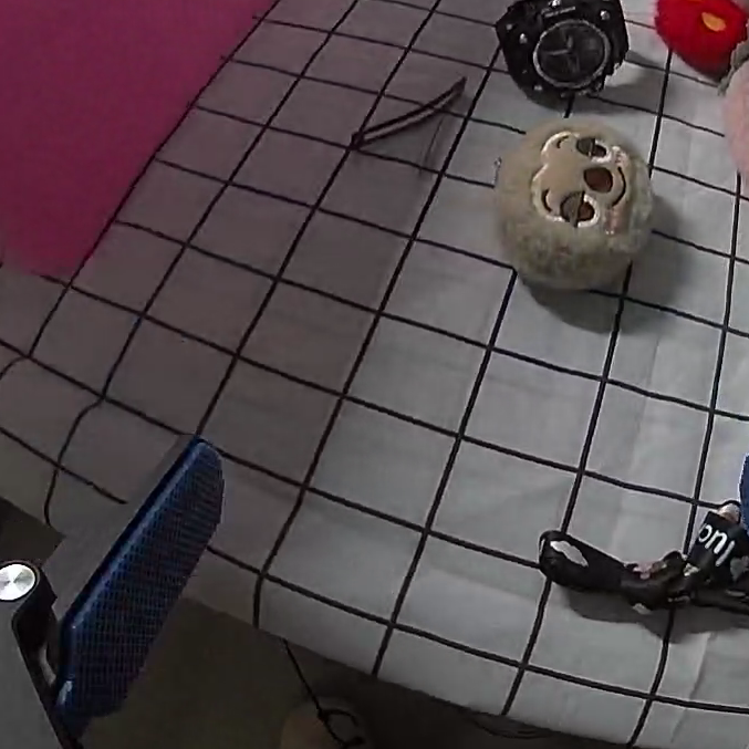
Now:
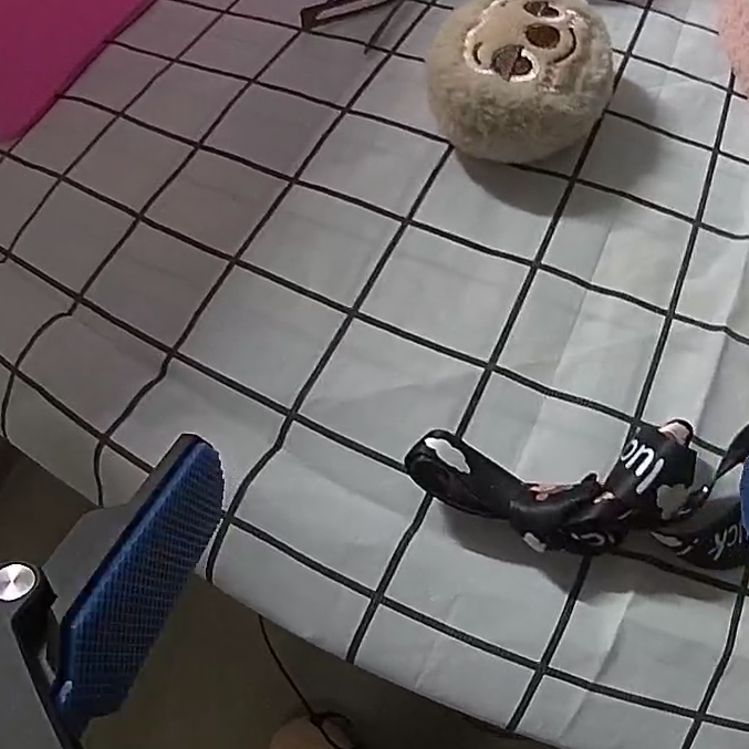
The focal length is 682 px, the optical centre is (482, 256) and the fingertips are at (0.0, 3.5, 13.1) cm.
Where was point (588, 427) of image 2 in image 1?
[659, 511]
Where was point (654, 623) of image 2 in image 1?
[726, 651]
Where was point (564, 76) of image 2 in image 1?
[621, 218]
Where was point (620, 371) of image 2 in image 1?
[679, 463]
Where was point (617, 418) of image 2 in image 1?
[681, 501]
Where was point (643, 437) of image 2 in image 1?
[713, 522]
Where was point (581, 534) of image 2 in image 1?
[675, 598]
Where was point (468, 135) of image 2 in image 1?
[541, 273]
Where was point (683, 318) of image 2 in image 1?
[722, 413]
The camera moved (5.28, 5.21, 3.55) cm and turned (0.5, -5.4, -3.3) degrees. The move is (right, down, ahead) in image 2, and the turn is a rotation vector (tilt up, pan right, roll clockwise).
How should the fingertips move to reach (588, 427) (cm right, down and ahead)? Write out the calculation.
Match in image 1: (659, 511)
Lens distortion: too large to triangulate
Depth by eye ≈ 19.5 cm
Right of the camera = (x − centre x) × depth ÷ focal length = (588 − 482) × 19.5 ÷ 682 = 3.0 cm
Down from the camera = (y − centre y) × depth ÷ focal length = (427 − 256) × 19.5 ÷ 682 = 4.9 cm
From the fingertips = (right, down, depth) − fingertips = (3.0, 4.9, 19.5) − (0.0, 3.5, 13.1) = (3.0, 1.4, 6.4) cm
Is that point where the fingertips would close? no
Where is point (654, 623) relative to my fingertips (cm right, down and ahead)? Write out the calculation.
Match in image 1: (726, 651)
Lens distortion: too large to triangulate
Depth by eye ≈ 16.1 cm
Right of the camera ≈ 4.6 cm
Down from the camera ≈ 9.9 cm
From the fingertips = (right, down, depth) − fingertips = (4.6, 9.9, 16.1) − (0.0, 3.5, 13.1) = (4.6, 6.4, 3.0) cm
Is that point where the fingertips would close? no
